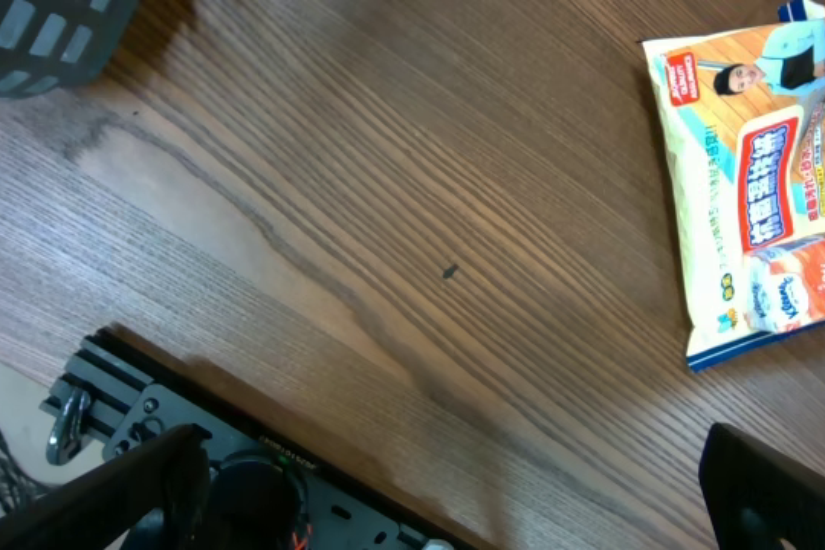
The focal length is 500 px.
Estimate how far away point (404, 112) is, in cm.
32.2
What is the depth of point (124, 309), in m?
0.332
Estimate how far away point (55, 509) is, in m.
0.064
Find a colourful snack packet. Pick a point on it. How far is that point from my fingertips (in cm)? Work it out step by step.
Where the fingertips would meet: pixel (450, 452), depth ~ 9.5 cm
Colourful snack packet: pixel (808, 274), depth ~ 31.5 cm
Ahead = object depth - fingertip depth = 31.5 - 9.5 = 22.0 cm
Right of the fingertips ~ 22.7 cm
Down from the fingertips ~ -3.5 cm
Straight-line distance = sqrt(ahead**2 + right**2 + down**2) = sqrt(22.0**2 + 22.7**2 + (-3.5)**2) = 31.8 cm
